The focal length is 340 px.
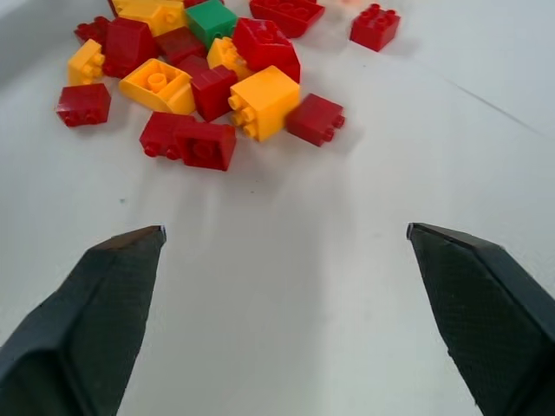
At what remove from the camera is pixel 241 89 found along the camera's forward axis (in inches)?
8.45

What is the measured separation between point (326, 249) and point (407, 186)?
2.64 inches

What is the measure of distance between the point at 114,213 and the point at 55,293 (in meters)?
0.153

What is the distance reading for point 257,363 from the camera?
164 mm

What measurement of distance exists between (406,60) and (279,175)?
15.2cm

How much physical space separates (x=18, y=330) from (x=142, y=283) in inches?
1.13

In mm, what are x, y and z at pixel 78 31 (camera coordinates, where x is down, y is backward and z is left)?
(-143, -274, 158)

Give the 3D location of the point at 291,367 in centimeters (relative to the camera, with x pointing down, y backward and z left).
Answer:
(7.6, -16.2, -0.9)

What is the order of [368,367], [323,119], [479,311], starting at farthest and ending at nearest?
[323,119], [368,367], [479,311]

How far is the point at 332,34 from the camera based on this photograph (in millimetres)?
291

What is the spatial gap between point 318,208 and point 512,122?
15.5 centimetres

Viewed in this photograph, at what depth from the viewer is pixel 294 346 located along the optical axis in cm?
16.7

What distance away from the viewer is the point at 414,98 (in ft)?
0.821

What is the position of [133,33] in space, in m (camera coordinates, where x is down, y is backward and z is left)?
(-0.123, -0.238, 0.098)

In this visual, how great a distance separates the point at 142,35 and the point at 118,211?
128 mm

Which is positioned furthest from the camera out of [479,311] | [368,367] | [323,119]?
[323,119]

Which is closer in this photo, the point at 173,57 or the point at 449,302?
the point at 449,302

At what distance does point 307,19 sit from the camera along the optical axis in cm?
27.6

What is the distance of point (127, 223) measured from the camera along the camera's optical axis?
7.97 inches

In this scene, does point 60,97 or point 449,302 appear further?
point 60,97

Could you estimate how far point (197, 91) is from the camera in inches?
8.61

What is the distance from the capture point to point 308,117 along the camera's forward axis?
0.735 feet

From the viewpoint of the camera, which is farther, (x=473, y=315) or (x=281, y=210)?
(x=281, y=210)
